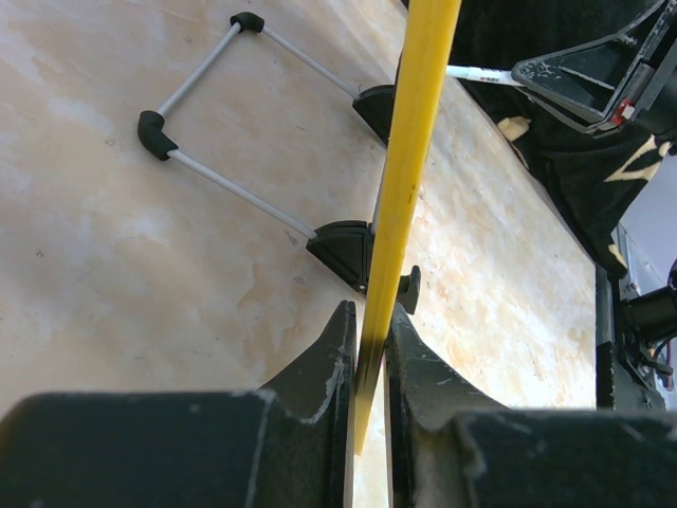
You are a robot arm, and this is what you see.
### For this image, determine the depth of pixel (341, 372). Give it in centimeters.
9.4 cm.

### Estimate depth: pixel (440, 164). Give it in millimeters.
427 mm.

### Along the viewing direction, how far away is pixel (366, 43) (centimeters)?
43.8 cm.

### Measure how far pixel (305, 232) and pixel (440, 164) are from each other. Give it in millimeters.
212 mm.

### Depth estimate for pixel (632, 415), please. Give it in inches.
1.3 in.

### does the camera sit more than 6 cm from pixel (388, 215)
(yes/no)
Yes.

